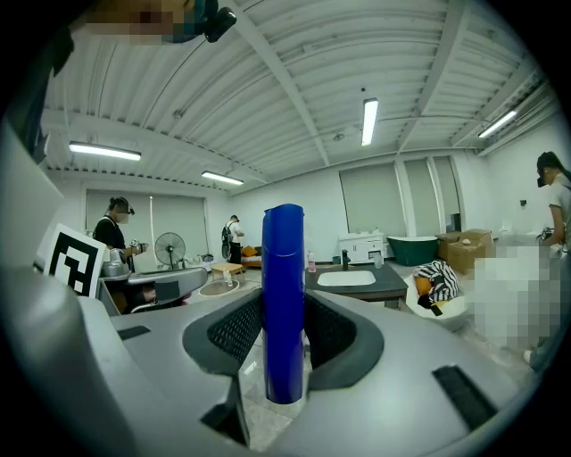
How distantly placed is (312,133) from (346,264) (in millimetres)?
2048

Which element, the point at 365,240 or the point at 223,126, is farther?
the point at 365,240

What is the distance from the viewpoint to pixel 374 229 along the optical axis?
3.031m

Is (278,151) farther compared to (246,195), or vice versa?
(246,195)

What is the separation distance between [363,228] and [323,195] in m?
1.381

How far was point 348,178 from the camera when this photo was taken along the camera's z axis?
325.0cm

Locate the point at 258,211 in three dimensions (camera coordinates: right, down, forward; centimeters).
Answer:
(-91.3, -50.1, 441.4)

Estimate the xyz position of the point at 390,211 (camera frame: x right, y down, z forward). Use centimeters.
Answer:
(262.6, -37.4, 285.0)

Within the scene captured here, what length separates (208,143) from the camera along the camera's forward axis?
1.941 meters

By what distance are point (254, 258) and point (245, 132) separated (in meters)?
3.275

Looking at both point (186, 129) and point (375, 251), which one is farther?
point (375, 251)

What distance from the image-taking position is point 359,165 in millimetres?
3066

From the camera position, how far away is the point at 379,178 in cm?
292.5

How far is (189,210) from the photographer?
368.6 cm

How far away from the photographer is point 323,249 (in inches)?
139.49

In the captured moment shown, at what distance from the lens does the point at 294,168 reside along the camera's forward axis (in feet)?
11.857

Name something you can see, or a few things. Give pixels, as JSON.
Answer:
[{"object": "tall blue bottle", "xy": [284, 260]}]

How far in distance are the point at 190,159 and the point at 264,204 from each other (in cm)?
250.1
